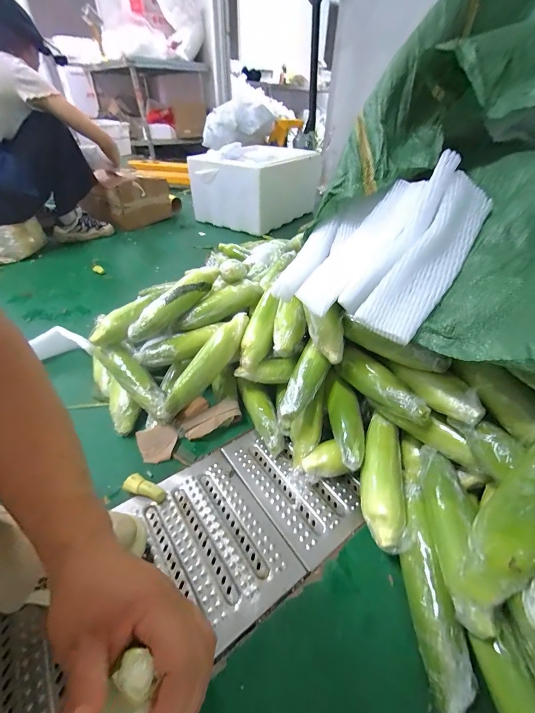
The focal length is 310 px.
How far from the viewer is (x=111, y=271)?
1.184 meters

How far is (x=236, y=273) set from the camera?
2.061 feet

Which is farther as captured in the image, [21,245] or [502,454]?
[21,245]

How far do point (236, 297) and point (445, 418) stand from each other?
0.437 m

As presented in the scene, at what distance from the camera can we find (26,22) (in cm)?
110.4

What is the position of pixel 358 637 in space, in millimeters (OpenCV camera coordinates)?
(111, 344, 373)

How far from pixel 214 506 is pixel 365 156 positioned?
0.589 m

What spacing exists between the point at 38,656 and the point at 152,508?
189 mm

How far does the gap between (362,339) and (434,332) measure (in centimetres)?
15.6

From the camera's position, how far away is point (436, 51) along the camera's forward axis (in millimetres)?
357

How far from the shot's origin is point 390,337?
36.5 centimetres

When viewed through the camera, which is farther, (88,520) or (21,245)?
(21,245)

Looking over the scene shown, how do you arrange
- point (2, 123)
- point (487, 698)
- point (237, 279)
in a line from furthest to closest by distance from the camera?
point (2, 123)
point (237, 279)
point (487, 698)

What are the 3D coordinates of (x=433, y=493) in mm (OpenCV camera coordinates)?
(222, 183, 408)

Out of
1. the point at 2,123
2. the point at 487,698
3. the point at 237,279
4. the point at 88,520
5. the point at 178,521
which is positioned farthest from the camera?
the point at 2,123

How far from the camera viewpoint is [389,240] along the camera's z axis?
1.287 feet

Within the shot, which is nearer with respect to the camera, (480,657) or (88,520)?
(88,520)

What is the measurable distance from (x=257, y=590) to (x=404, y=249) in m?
0.476

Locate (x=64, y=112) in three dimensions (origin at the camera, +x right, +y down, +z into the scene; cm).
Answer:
(-73.7, -88.4, 110.6)

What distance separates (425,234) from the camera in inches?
14.26

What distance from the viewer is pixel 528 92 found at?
364mm

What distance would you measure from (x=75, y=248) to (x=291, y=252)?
3.514 ft

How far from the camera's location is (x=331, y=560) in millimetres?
430
